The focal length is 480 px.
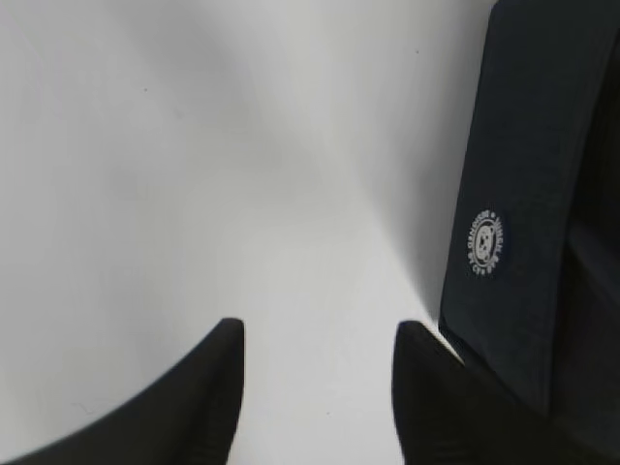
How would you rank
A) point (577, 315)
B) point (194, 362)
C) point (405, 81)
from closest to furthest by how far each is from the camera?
point (194, 362)
point (577, 315)
point (405, 81)

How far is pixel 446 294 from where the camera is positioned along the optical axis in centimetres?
29.9

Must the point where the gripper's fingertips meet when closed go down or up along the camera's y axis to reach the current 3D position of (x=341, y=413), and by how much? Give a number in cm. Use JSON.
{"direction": "down", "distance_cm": 10.3}

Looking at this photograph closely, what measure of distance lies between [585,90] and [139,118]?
0.277 metres

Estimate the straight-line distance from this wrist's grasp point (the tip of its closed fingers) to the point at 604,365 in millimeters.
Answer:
108

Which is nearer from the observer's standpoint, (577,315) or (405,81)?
(577,315)

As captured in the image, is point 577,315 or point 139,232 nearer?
point 577,315

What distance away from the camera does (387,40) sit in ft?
1.017

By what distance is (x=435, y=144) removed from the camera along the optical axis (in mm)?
311

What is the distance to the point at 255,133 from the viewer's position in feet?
1.084

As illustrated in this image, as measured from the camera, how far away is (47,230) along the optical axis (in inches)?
13.79

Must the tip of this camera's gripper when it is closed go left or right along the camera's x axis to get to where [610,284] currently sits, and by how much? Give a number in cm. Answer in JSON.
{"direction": "right", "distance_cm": 9.6}

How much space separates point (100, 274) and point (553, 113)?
306 millimetres

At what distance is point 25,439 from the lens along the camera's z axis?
34.8 cm

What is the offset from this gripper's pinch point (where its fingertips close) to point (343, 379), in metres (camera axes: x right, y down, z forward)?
(0.020, 0.078, 0.212)

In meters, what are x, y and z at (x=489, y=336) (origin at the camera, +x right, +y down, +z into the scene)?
(0.088, 0.059, 0.236)

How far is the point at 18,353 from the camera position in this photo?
0.350m

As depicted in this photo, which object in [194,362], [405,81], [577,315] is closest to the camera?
[194,362]

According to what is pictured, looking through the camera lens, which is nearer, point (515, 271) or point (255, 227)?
point (515, 271)

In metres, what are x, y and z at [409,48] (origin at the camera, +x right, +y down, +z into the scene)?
(0.064, -0.109, 0.311)

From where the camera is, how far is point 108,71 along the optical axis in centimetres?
33.5

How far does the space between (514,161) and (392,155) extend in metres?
0.089

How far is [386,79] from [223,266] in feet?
0.558

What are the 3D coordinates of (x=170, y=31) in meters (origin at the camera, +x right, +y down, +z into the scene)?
(-0.094, -0.125, 0.324)

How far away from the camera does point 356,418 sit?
33.4 cm

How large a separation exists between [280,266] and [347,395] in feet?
0.332

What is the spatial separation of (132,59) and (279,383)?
0.249 m
